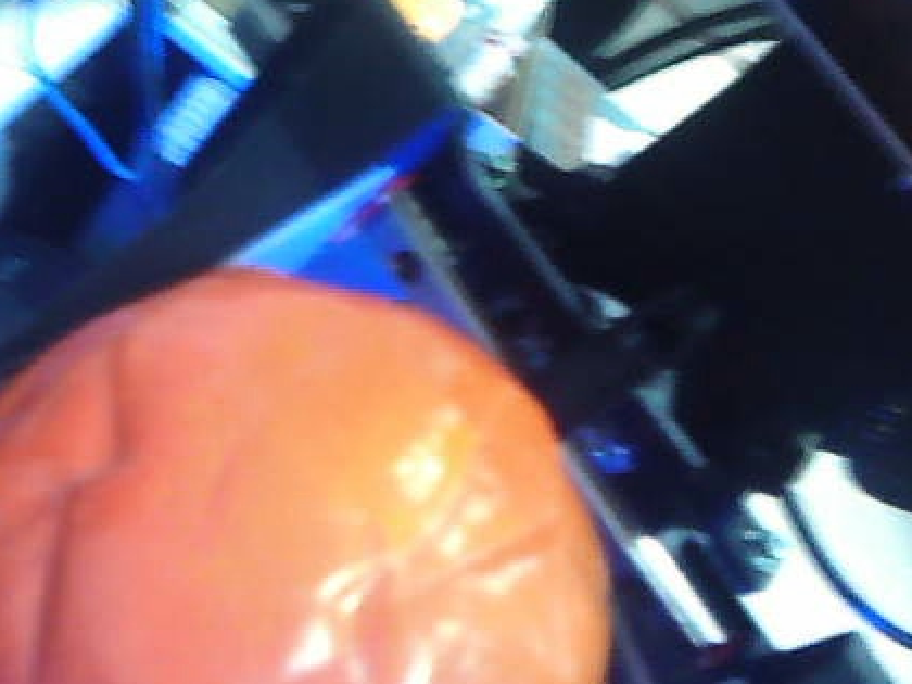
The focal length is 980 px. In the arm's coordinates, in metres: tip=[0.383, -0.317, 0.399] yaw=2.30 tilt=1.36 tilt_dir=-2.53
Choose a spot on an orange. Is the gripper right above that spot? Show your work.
Orange: pixel (250, 517)
Where the gripper would land: (215, 610)
Error right in the image ≈ -0.007 m, after correcting for the viewing angle (in raw pixels, the point is right of the landing spot)
Error up in the image ≈ -0.002 m
Image right, in the arm's axes = (cos(yaw), sin(yaw)) = (cos(2.30), sin(2.30)) = (-0.666, 0.746)
Image up, in the arm's axes = (-sin(yaw), cos(yaw)) = (-0.746, -0.666)
Move = error right × image right + error up × image up = -0.007 × (-0.666, 0.746) + (-0.002) × (-0.746, -0.666) = (0.006, -0.004) m
New position = tip + move = (0.383, -0.317) + (0.006, -0.004) = (0.389, -0.321) m
Distance to move = √(0.006² + (-0.004)²) = 0.007 m
Lined up (within 0.02 m)? 0.007 < 0.02, so yes
